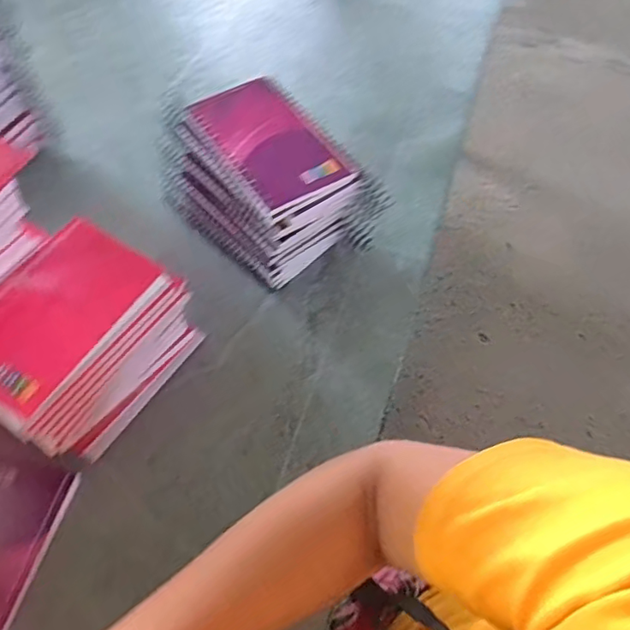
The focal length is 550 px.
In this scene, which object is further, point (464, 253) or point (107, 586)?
point (464, 253)

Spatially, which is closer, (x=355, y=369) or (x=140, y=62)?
(x=355, y=369)

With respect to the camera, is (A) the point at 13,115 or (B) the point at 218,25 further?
(B) the point at 218,25

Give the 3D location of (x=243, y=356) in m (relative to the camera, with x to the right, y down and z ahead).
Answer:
(-0.061, 0.035, 0.467)

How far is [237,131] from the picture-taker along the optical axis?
1.424ft

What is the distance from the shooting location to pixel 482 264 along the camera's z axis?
1636 mm

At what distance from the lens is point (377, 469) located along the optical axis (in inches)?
12.34

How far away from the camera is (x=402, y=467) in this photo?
1.026 feet

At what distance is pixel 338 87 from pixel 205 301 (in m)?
0.33

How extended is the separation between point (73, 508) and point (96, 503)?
16mm

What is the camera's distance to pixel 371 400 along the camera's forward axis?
460 millimetres

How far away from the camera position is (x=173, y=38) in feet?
2.26

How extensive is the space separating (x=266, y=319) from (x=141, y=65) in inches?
15.50

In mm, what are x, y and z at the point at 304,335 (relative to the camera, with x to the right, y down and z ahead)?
(-9, 18, 482)

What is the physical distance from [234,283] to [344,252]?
107 millimetres

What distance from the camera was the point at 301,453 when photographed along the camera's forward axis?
16.95 inches

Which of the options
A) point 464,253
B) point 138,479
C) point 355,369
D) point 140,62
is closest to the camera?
point 138,479

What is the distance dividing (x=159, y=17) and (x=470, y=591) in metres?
0.73

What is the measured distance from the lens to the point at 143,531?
1.304ft

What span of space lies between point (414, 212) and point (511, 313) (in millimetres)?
1150

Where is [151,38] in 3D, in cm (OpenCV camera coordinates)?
(-20.4, -34.5, 68.5)

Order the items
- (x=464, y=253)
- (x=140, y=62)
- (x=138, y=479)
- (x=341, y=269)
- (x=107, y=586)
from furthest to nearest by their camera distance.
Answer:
1. (x=464, y=253)
2. (x=140, y=62)
3. (x=341, y=269)
4. (x=138, y=479)
5. (x=107, y=586)

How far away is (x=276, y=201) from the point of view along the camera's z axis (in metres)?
0.40
